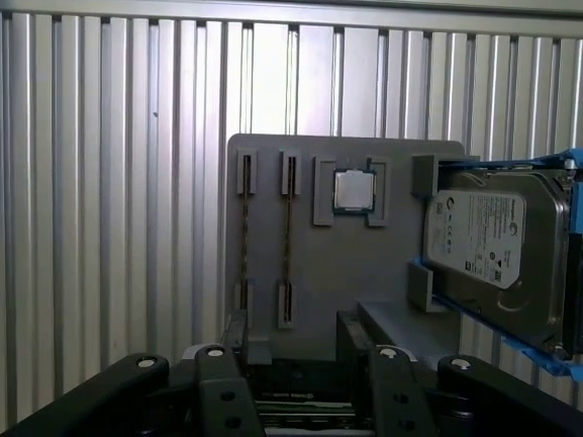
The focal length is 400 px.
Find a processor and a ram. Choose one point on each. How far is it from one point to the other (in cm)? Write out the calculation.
Processor: at (353, 191), depth ≈ 33.1 cm
Ram: at (247, 224), depth ≈ 33.9 cm
Gap across the image ≈ 9.2 cm
Depth gap = 33.9 - 33.1 = 0.8 cm
Distance = √(gap across the image² + depth gap²) = √(9.2² + 0.8²) = 9.2 cm
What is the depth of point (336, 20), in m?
0.341
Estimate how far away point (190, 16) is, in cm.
33.4
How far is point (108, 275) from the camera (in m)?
0.342
